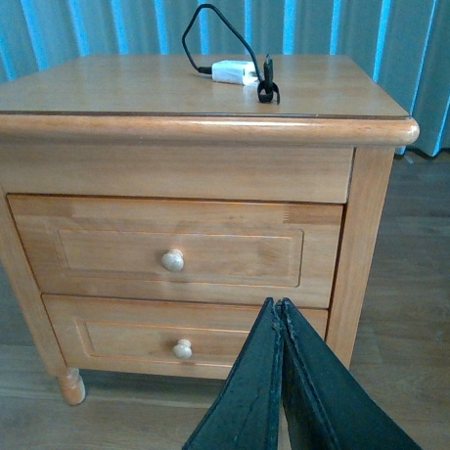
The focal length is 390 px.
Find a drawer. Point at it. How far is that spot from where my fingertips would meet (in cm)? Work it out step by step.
Where the fingertips would meet: pixel (267, 307), depth ≈ 10.0 cm
Drawer: pixel (95, 247), depth ≈ 45.5 cm
Ahead = object depth − fingertip depth = 45.5 − 10.0 = 35.5 cm
Right of the fingertips ≈ -17.3 cm
Down from the fingertips ≈ 0.9 cm
Total distance = √(ahead² + right² + down²) = √(35.5² + (-17.3)² + 0.9²) = 39.5 cm
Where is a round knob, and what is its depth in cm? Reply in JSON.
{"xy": [173, 258], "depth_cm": 43.3}
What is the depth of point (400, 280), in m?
0.92
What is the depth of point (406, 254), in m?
1.01
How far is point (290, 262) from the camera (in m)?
0.44
